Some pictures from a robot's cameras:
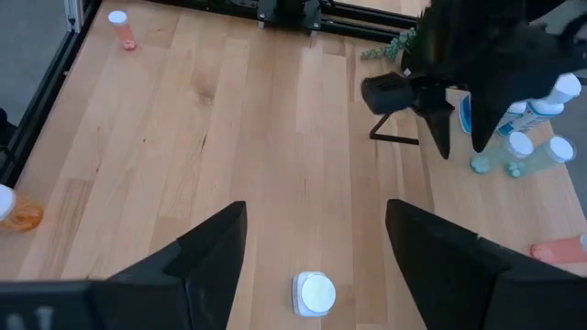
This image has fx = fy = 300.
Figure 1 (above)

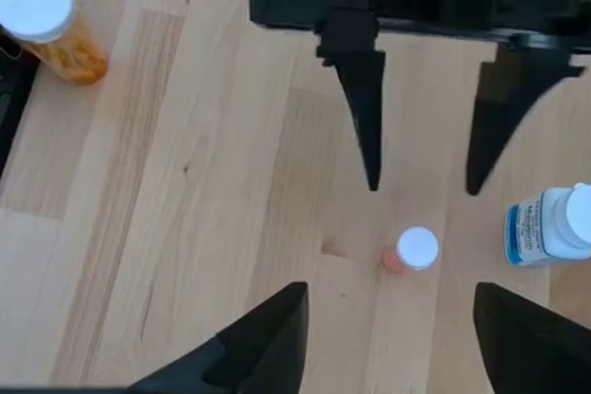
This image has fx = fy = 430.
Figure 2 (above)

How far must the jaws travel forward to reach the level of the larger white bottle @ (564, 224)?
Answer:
6.3 in
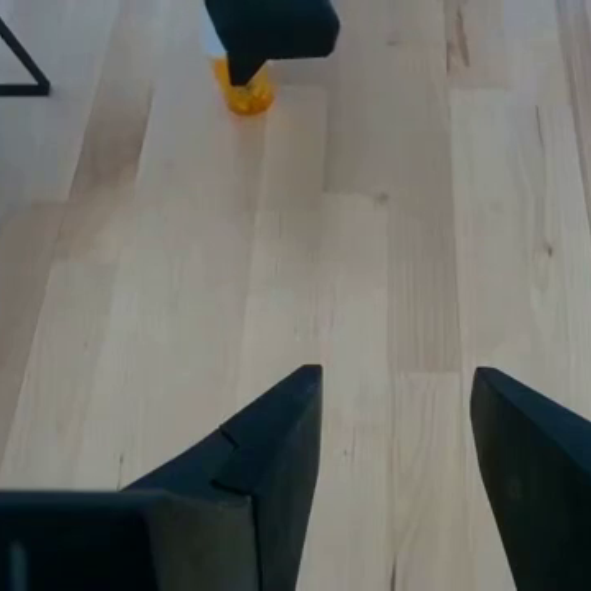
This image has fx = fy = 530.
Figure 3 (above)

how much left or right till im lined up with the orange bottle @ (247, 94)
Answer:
left 3.5 in
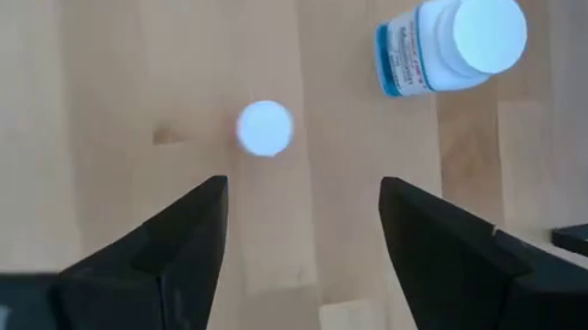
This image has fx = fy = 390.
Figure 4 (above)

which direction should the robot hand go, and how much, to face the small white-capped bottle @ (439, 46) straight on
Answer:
right 2.9 in, up 1.1 in
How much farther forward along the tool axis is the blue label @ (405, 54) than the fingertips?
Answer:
4.8 in
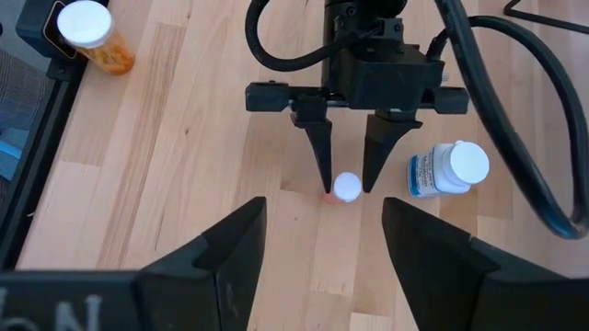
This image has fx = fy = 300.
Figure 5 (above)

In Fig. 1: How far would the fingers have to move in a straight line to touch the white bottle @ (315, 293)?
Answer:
9.8 in
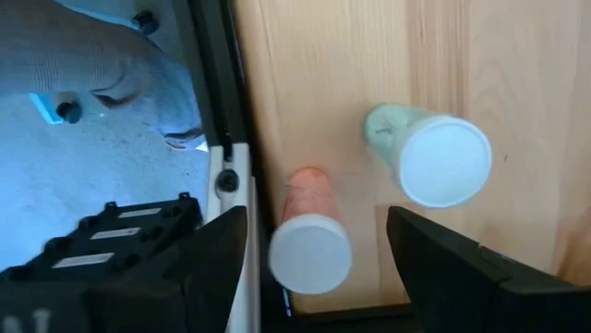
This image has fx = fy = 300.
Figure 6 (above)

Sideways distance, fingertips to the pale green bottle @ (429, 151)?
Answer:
right 1.0 in
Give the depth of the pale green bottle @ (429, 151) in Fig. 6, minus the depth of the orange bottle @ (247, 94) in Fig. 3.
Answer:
-12.3 in
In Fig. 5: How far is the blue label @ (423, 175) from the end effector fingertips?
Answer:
9.3 in
